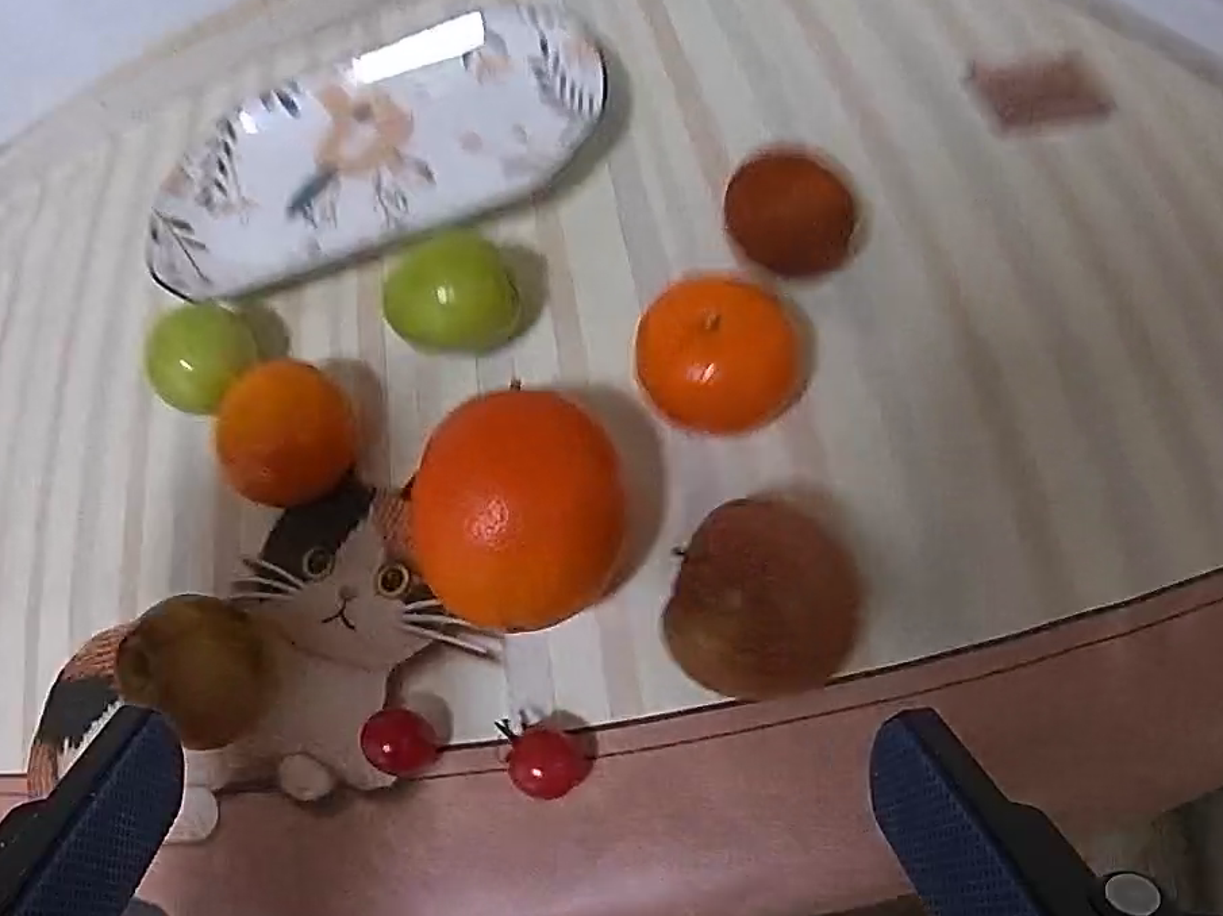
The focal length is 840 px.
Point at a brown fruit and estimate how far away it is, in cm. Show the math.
Position in the image: (766, 592)
Opposite edges: (734, 695), (801, 510)
Span in pixels = √((801 - 734)² + (695 - 510)²) = 197 px
True span ≈ 6.3 cm
Depth = focal length × true span / span in pixels = 840 × 6.3 / 197 = 26.9 cm
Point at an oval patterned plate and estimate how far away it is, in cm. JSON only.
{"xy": [458, 122], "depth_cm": 43.0}
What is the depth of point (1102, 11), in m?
0.342
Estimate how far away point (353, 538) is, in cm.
35.7
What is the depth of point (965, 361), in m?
0.304
